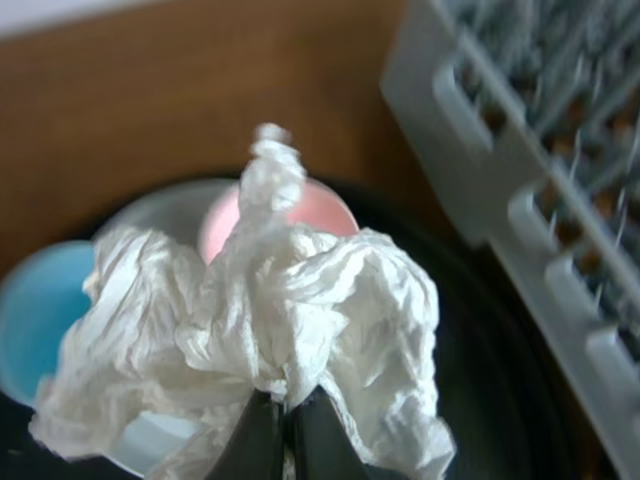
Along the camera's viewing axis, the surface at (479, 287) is 29 cm out.
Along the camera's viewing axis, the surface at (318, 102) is 36 cm out.
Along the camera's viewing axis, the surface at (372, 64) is 38 cm out.
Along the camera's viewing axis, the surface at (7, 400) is 26 cm out.
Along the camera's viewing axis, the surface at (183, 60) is 38 cm out.
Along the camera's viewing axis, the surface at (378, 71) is 38 cm out.
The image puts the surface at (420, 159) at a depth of 34 cm.
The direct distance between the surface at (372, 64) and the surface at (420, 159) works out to 10 cm.
